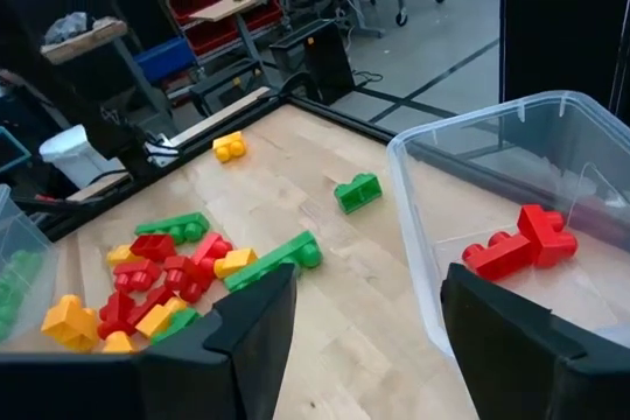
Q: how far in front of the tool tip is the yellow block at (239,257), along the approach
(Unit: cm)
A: 35.9cm ahead.
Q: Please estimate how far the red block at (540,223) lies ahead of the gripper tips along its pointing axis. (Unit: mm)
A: Roughly 267mm.
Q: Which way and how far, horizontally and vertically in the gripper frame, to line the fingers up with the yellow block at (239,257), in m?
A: The gripper should go 0.142m to the left and 0.180m down.
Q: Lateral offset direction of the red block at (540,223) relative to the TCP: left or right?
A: From what I can see, right.
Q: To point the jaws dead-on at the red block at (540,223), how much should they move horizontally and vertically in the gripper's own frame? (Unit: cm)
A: In gripper coordinates, pointing the fingers straight at the red block at (540,223) calls for a shift of 20.3cm to the right and 9.3cm down.
